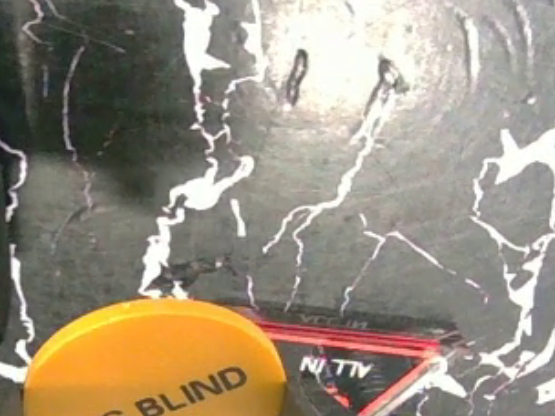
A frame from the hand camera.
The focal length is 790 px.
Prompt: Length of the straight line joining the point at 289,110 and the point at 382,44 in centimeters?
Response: Approx. 2.6 cm

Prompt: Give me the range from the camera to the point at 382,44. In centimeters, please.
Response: Approx. 19.4 cm

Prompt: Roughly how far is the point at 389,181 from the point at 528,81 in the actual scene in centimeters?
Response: Approx. 4.0 cm

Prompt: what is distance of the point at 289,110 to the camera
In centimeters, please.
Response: Approx. 19.8 cm

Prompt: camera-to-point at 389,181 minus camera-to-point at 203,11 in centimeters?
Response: Approx. 2.8 cm

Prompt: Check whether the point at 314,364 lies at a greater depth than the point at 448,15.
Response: Yes

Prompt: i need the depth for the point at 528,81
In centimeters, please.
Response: Approx. 20.4 cm

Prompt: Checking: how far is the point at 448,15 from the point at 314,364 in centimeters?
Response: Approx. 10.2 cm

